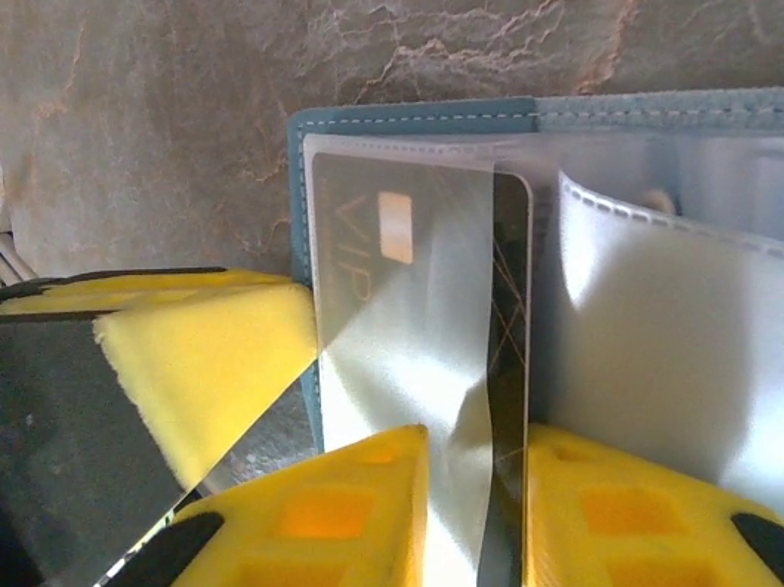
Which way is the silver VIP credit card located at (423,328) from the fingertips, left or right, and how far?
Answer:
Left: 0.9 cm.
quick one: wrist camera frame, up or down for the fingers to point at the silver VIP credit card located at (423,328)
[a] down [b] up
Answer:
b
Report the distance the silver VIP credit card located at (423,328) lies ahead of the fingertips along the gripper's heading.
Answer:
1.0 cm.
